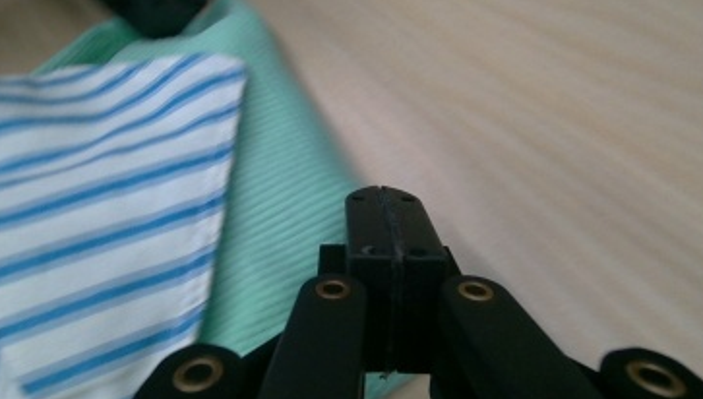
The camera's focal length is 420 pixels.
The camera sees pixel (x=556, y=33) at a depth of 17.0 cm.
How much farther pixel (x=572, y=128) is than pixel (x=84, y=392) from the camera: 3.6 cm.
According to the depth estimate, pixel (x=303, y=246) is 10.5 cm from the camera.
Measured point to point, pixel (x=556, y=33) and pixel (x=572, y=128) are 4.6 cm apart.
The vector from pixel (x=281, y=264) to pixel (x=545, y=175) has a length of 9.5 cm.
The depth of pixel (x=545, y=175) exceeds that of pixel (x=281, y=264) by 4.2 cm.
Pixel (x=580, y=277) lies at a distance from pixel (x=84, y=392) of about 14.7 cm.
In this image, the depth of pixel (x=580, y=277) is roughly 12.9 cm.
